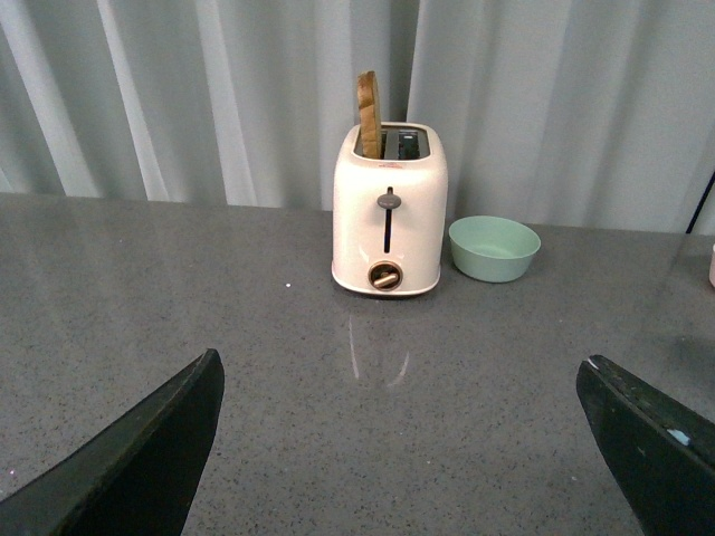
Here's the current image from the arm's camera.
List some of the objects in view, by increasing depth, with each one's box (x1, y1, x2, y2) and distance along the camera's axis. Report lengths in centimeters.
- cream toaster: [332, 122, 448, 296], 46.3 cm
- bread slice: [358, 70, 382, 160], 50.0 cm
- green bowl: [449, 216, 541, 283], 65.5 cm

